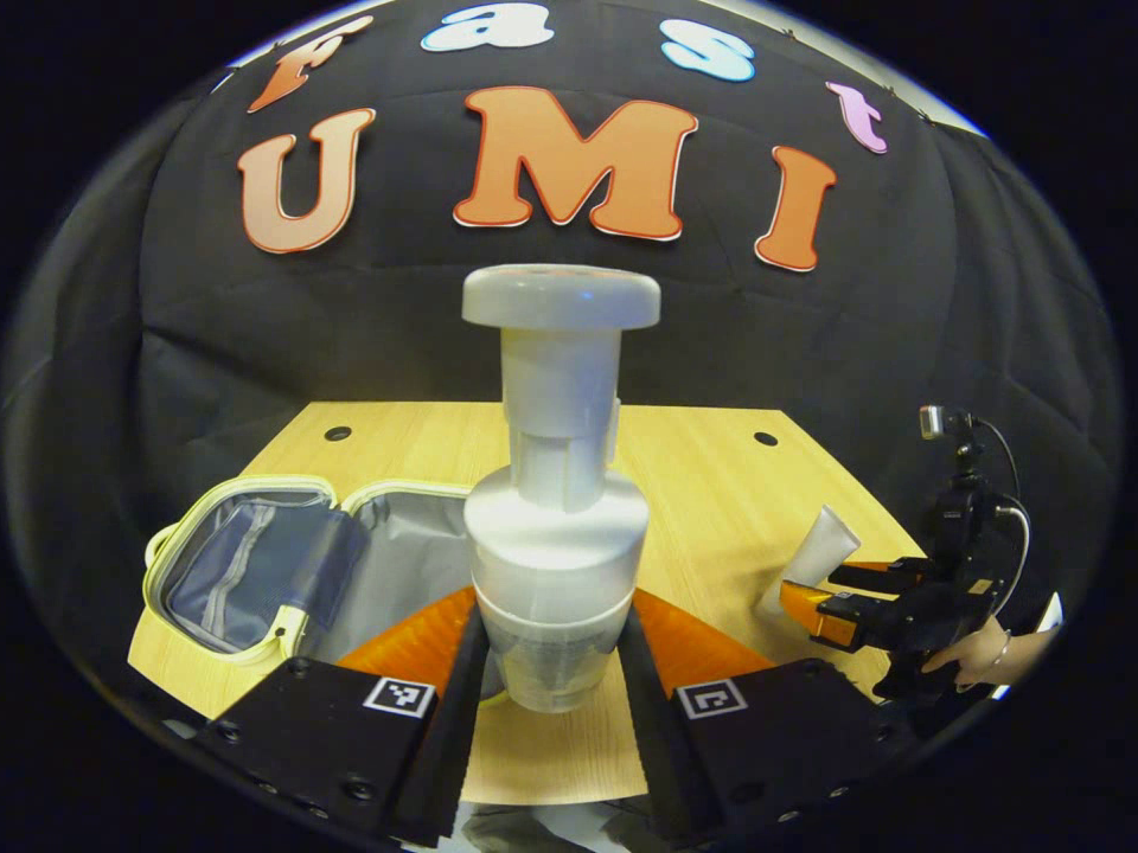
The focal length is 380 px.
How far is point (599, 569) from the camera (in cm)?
8.3
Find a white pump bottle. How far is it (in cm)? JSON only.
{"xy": [558, 513], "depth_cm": 8.9}
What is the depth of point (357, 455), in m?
0.619
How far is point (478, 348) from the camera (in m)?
0.712
